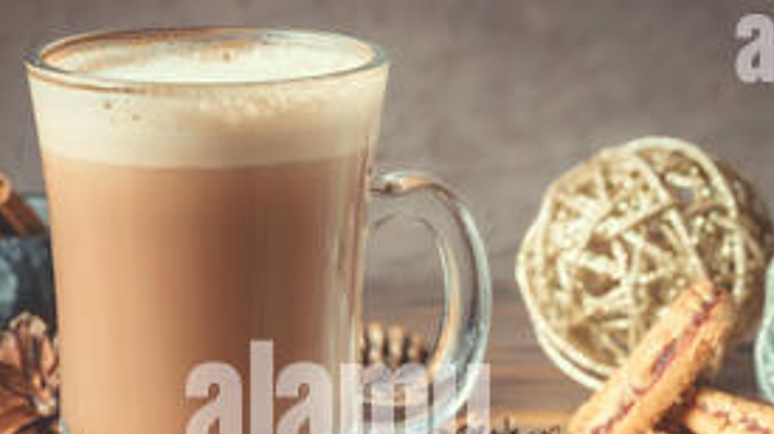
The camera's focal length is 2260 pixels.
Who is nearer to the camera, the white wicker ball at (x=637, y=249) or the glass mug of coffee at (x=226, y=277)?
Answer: the glass mug of coffee
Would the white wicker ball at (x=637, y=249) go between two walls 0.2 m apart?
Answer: yes
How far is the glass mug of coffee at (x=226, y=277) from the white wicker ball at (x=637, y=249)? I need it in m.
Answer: 0.278 m
